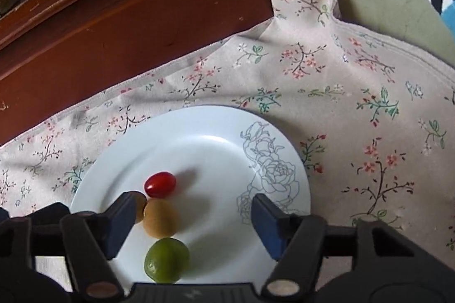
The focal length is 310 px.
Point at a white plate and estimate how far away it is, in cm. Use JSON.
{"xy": [225, 155], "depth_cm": 25.6}
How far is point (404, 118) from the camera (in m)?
0.208
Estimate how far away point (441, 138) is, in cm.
16.2
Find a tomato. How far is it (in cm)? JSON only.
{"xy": [160, 185], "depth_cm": 24.5}
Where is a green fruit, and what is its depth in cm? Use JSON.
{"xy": [167, 258], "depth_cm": 16.6}
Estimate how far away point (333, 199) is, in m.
0.196
